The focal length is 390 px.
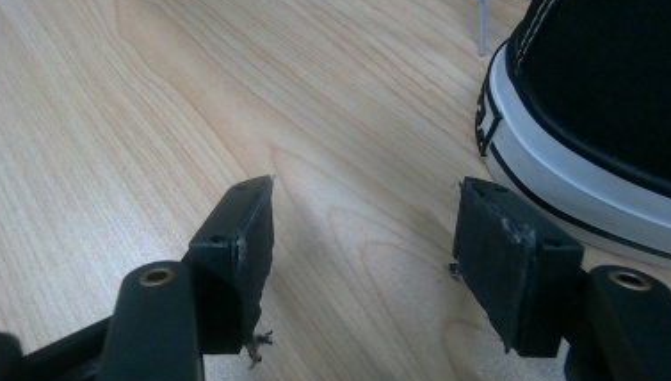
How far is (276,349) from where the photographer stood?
0.100 meters

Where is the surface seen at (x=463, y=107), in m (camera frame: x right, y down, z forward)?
(0.043, -0.028, 0.132)

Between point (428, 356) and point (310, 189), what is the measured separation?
5.8 centimetres

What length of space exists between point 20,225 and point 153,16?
0.104 meters

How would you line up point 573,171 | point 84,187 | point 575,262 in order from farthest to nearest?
point 84,187, point 573,171, point 575,262

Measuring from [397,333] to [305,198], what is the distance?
0.157ft

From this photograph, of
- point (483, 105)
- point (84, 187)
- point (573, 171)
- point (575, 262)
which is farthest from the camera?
point (84, 187)

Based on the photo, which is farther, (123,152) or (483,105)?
(123,152)

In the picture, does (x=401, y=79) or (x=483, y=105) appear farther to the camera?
(x=401, y=79)

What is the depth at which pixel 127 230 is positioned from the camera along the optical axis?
0.397ft

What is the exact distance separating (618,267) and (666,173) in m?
0.027

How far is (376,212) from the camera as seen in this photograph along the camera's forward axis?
11.7 centimetres

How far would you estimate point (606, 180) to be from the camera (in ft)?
0.274

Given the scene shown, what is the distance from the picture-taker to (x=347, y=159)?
127 mm

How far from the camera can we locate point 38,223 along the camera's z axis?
125 millimetres

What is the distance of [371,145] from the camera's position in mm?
128

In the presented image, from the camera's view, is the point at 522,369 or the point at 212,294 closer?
the point at 212,294

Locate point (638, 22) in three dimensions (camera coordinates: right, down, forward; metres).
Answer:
(0.053, -0.029, 0.068)

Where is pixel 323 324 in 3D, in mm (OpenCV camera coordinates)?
(-3, 36, 102)

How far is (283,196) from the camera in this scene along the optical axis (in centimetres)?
12.2

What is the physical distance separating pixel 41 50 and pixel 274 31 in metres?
0.106

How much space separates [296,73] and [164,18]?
74mm

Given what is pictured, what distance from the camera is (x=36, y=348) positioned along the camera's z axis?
10.4 cm
